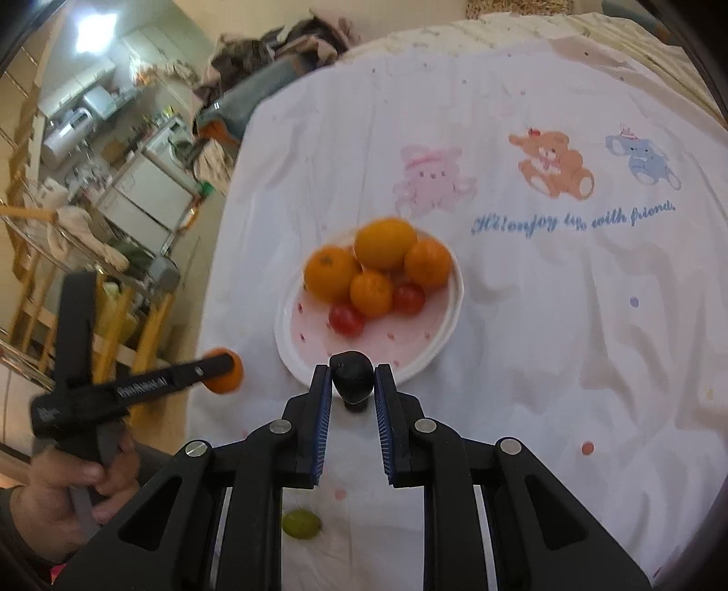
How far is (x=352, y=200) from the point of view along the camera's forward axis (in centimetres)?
37.1

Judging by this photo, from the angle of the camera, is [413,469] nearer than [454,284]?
Yes

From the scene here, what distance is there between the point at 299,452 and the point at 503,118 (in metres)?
0.475

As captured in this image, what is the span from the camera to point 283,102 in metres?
0.502

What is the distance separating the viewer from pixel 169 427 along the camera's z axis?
111.3cm

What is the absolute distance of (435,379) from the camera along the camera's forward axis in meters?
0.226

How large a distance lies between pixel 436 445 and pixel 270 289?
1.037 ft

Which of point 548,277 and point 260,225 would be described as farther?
point 260,225

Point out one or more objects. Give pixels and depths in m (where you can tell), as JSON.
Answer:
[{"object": "mandarin", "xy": [226, 384], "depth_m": 0.221}, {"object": "cluttered kitchen shelf", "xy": [89, 176]}, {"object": "small dark fruit", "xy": [352, 376], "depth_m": 0.117}, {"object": "white cloth", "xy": [569, 317], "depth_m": 0.185}, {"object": "plate", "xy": [436, 337], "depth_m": 0.226}]

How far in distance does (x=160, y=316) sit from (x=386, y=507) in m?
1.497

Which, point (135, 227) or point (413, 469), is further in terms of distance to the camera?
point (135, 227)

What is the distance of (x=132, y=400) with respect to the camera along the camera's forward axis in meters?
0.120

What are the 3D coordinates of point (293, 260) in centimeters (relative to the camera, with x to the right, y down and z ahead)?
(-7.9, -5.5, 36.1)

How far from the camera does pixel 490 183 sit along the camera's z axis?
0.915ft

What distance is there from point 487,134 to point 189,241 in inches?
86.98

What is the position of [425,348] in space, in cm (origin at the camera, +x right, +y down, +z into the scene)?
(6.2, 4.0, 23.3)

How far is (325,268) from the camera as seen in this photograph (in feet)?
0.911

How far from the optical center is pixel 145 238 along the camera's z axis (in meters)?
1.901
